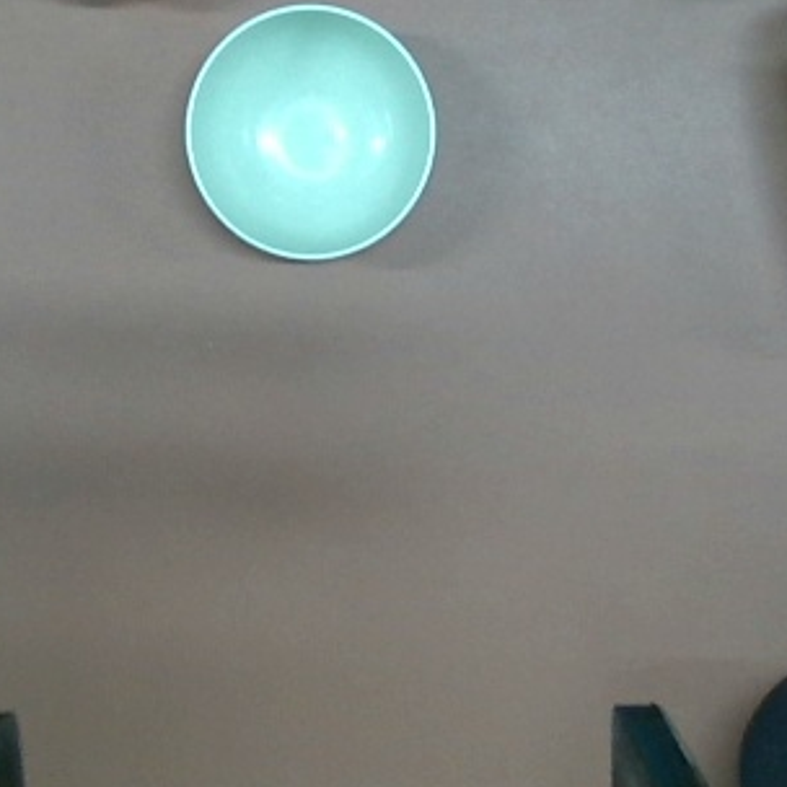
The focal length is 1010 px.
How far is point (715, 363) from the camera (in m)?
0.602
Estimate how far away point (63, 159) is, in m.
0.597
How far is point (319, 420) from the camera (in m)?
0.615
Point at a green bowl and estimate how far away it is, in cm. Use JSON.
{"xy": [309, 117], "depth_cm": 58.5}
